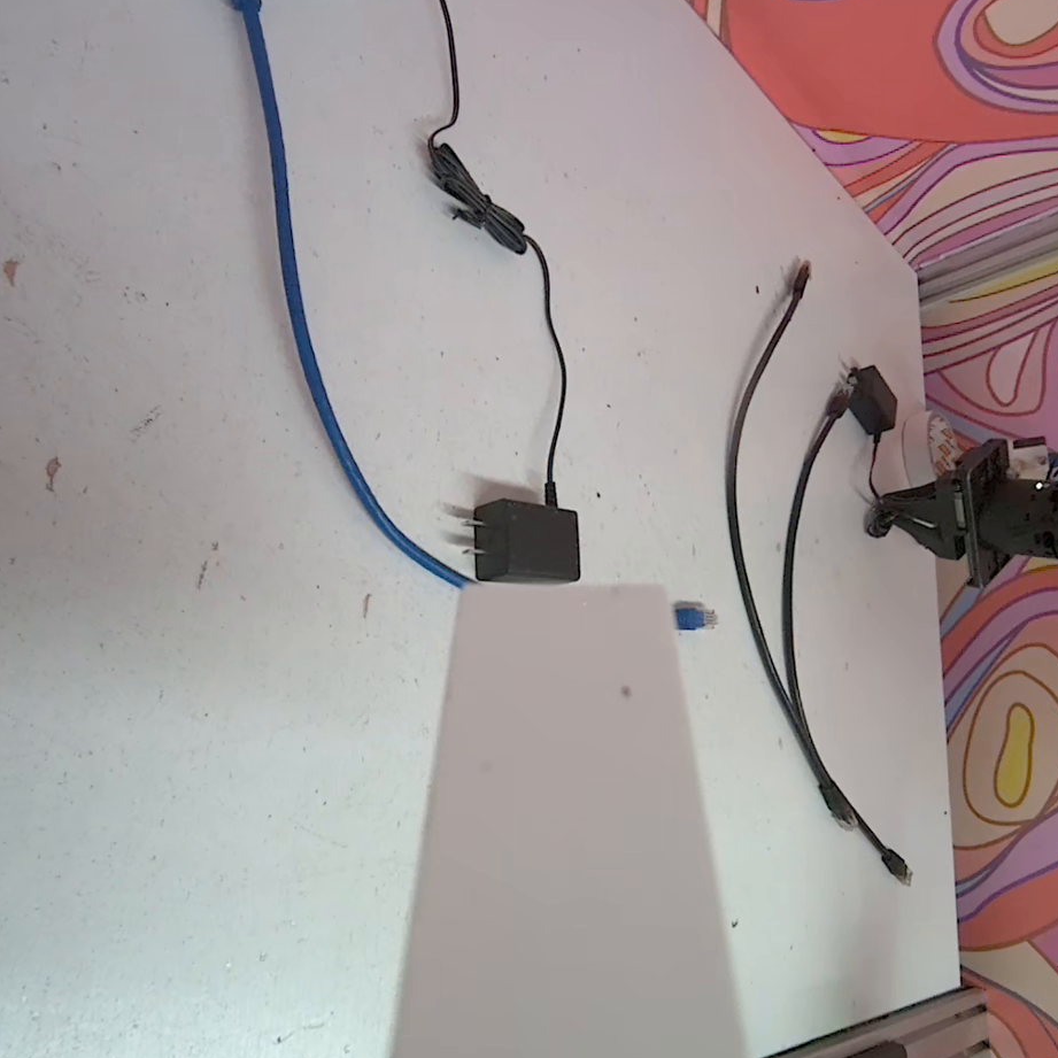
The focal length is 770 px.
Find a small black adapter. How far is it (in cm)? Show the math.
Location: (523, 534)
Endpoints: (475, 540), (578, 540)
Size in the image = 578 − 475 = 103 px
True size ≈ 5.3 cm
Depth = focal length × true size / size in the image = 770 × 5.3 / 103 = 39.6 cm
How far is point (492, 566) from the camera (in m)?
0.367
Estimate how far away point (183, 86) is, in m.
0.304
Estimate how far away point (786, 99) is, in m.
0.719
